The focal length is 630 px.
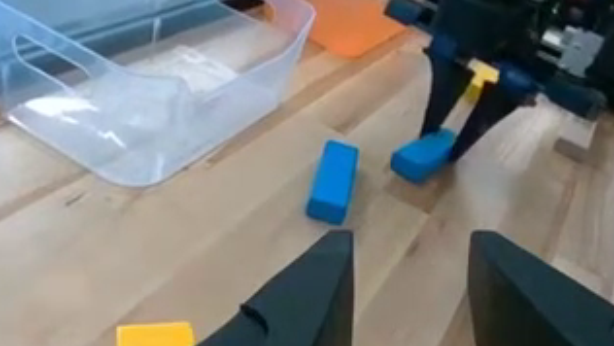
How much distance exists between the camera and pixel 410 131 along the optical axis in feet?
1.733

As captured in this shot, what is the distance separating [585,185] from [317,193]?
0.267m

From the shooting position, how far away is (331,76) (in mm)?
575

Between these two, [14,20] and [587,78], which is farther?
[587,78]

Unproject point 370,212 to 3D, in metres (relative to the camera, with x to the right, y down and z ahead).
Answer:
(0.043, 0.026, 0.421)

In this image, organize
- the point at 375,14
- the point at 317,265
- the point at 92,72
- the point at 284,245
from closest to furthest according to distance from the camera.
the point at 317,265
the point at 92,72
the point at 284,245
the point at 375,14

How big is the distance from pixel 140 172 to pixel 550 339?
33.6cm

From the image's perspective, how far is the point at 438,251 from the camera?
40.5 centimetres

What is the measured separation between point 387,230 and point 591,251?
0.162 m

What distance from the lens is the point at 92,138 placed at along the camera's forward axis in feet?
1.243

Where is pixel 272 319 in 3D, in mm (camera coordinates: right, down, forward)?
(-4, 17, 73)

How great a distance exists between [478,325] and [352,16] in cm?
52.8

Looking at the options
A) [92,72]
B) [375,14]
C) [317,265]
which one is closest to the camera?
[317,265]

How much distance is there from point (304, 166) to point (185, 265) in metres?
0.133

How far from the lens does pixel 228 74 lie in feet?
1.732

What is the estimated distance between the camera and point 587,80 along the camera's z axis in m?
0.707

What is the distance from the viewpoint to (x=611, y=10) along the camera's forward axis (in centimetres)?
66.8

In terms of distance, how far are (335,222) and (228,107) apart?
4.08 inches

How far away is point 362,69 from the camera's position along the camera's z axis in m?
0.609

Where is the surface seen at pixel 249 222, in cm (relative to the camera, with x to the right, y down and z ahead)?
(-3.3, 2.9, 38.5)

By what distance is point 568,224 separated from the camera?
1.542ft

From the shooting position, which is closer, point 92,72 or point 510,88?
point 92,72

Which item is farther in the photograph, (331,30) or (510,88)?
(331,30)
